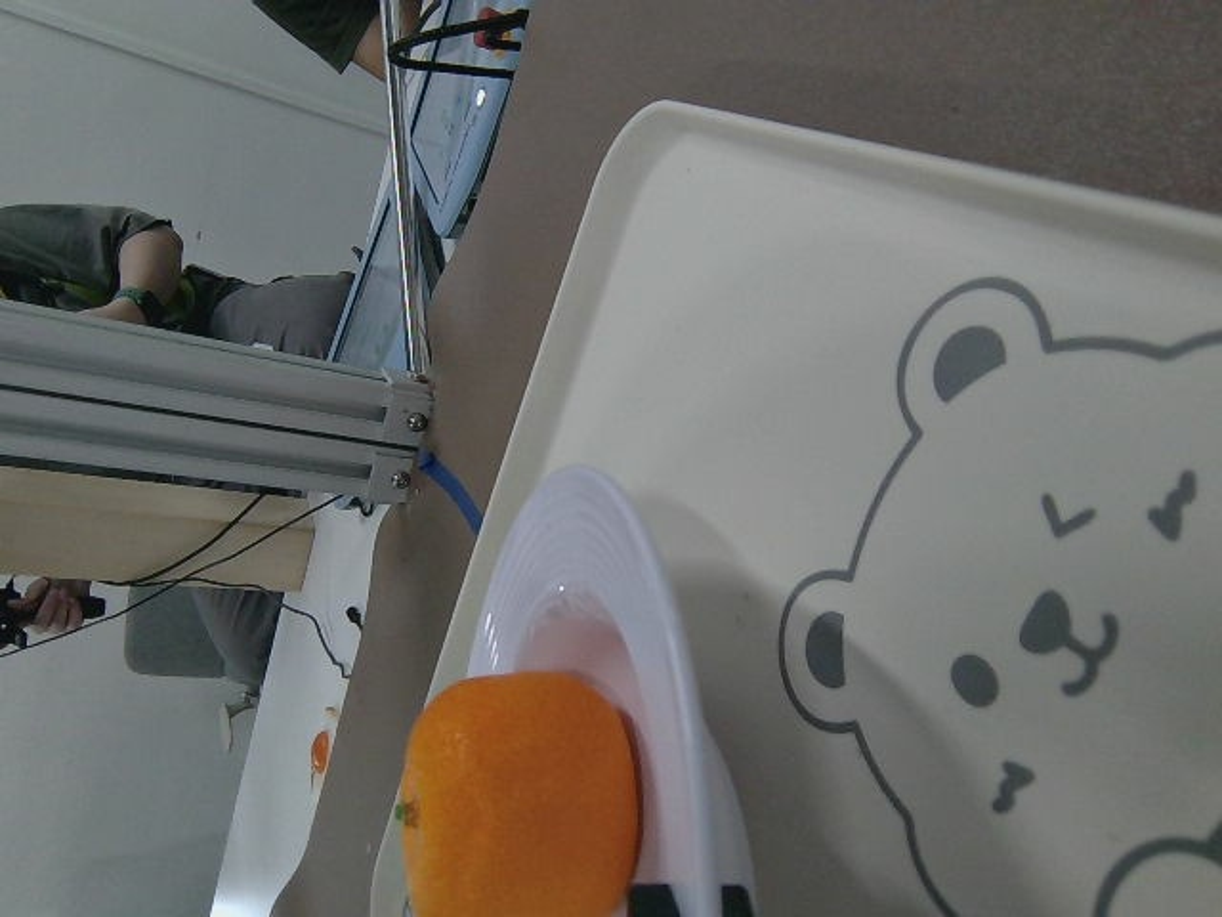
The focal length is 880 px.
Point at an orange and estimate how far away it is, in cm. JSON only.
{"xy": [520, 797], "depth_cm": 17.7}
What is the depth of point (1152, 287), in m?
0.149
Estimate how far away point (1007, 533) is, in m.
0.166
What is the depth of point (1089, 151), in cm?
16.5
